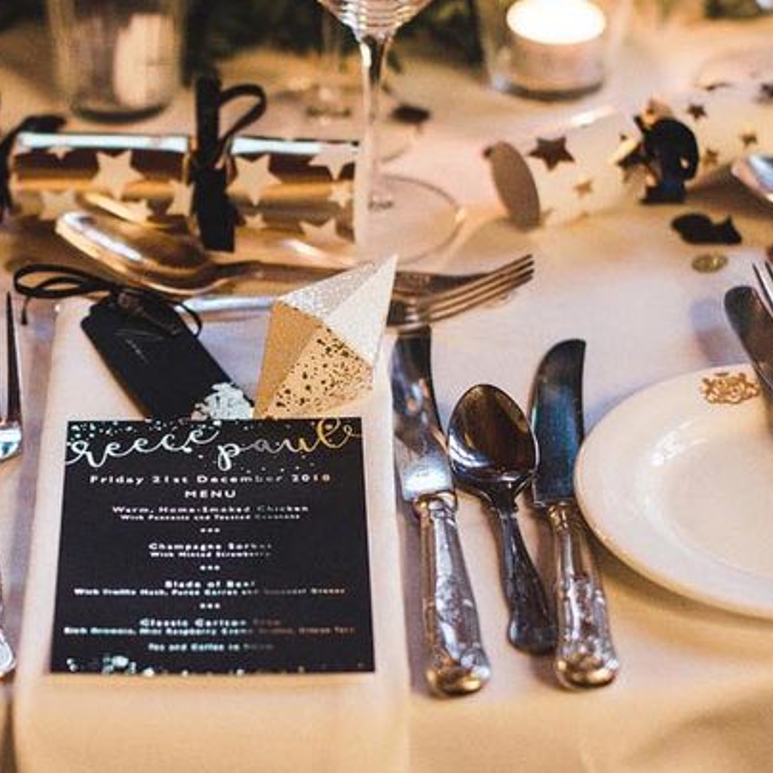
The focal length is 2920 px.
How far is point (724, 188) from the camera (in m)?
1.285
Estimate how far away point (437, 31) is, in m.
1.431
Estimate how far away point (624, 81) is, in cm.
139.7
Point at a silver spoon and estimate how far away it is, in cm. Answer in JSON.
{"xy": [498, 486], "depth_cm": 106.5}
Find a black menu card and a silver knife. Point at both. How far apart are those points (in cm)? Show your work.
Black menu card: at (213, 550), depth: about 102.6 cm
Silver knife: at (435, 525), depth: about 104.0 cm
Offset across the image: about 7.9 cm
Depth offset = 104.0 - 102.6 = 1.4 cm
Distance = sqrt(offset across the image^2 + depth offset^2) = sqrt(7.9^2 + 1.4^2) = 8.0 cm
